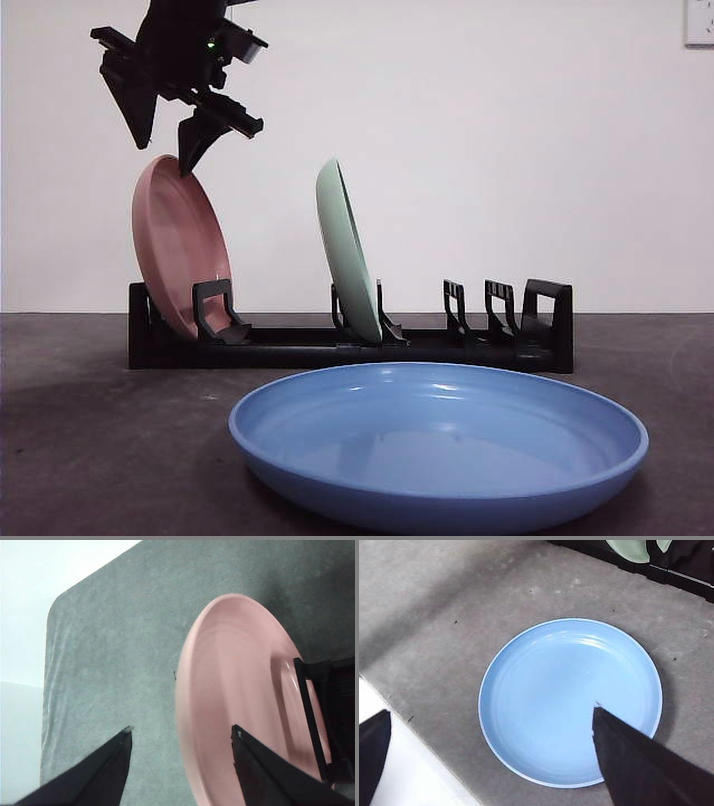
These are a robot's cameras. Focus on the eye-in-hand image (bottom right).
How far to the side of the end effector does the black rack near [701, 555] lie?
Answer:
26.2 centimetres right, approximately.
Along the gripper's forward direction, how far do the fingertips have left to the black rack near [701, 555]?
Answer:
35.3 centimetres along the approach axis.
